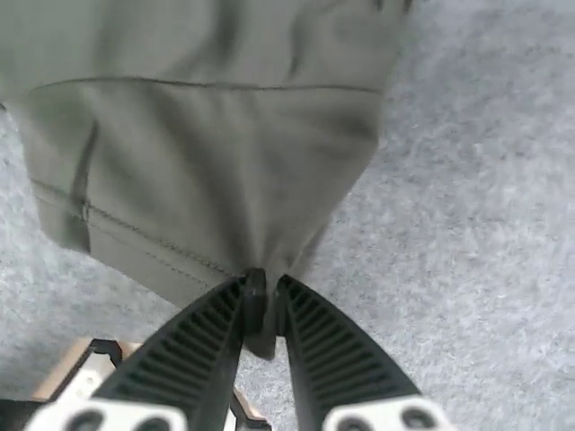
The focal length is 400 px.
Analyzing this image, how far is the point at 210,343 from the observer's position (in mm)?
97

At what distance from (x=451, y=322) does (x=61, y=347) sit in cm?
22.9

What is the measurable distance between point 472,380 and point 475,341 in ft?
0.095

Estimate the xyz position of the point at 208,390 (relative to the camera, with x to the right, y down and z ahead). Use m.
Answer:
(-0.018, 0.037, 0.086)

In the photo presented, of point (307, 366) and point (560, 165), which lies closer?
point (307, 366)

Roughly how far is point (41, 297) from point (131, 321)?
0.050 metres

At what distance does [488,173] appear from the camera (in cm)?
21.2

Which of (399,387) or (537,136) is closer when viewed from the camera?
(399,387)

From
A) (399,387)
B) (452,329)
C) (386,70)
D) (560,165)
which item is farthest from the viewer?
(452,329)

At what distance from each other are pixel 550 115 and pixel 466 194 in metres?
0.055

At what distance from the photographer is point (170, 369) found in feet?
0.285

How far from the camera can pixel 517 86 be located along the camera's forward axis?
198 millimetres

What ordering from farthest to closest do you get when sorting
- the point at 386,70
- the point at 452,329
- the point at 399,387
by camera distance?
1. the point at 452,329
2. the point at 386,70
3. the point at 399,387

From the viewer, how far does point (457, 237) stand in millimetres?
223

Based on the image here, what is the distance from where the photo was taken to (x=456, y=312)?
0.239m

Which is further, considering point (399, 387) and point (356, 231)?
point (356, 231)

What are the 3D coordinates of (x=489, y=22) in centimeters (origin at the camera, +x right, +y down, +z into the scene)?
(8.9, -9.0, 18.8)

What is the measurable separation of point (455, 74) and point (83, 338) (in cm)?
24.5

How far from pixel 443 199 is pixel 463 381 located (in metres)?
0.123

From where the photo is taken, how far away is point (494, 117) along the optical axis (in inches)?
7.97

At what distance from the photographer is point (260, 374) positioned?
247 mm

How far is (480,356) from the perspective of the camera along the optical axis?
0.250 metres

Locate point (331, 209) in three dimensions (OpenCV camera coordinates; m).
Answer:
(0.018, -0.003, 0.207)
